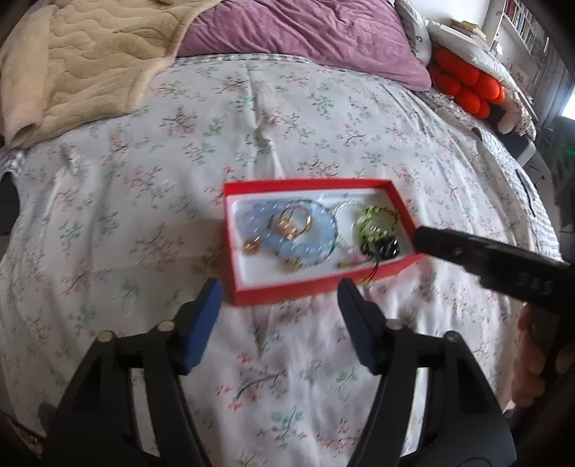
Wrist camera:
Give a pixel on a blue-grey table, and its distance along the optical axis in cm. not in this picture
Where in the image do you see the floral bedspread, and how far from the camera (in cm)? (287, 118), 30.1cm
Locate a red box and estimate the distance from the camera (cm). (325, 283), 17.0cm
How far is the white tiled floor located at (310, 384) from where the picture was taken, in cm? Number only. not in the image
